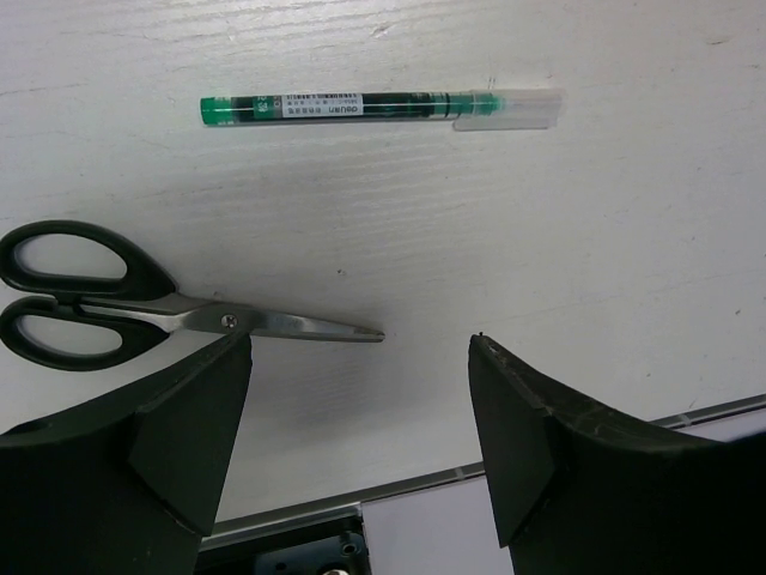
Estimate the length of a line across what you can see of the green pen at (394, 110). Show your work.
Physical size ≈ 14.5 cm
Edge pixels: (201, 114), (560, 108)
Size in the image = sqrt((560 - 201)^2 + (114 - 108)^2) = 359 px
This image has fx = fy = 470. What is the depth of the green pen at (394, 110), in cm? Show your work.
Depth = focal length * physical size / size in the image = 470 * 14.5 / 359 = 19.0 cm
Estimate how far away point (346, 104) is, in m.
0.176
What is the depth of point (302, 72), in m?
0.175
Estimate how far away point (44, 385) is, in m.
0.205
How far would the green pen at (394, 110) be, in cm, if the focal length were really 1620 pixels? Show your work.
Depth = focal length * physical size / size in the image = 1620 * 14.5 / 359 = 65.4 cm
